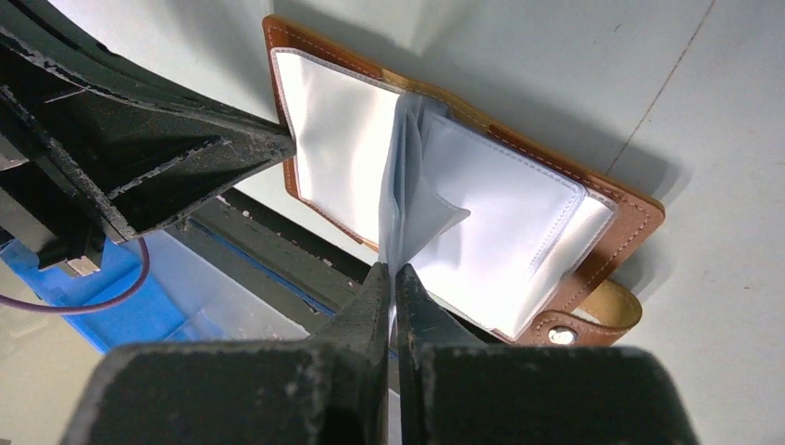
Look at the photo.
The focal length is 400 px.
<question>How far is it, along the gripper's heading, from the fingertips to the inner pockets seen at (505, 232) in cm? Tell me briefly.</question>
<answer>Around 0.7 centimeters to go.</answer>
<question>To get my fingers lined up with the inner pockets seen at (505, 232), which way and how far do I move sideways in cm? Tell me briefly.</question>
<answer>4.0 centimeters right to line up with the inner pockets seen at (505, 232).</answer>
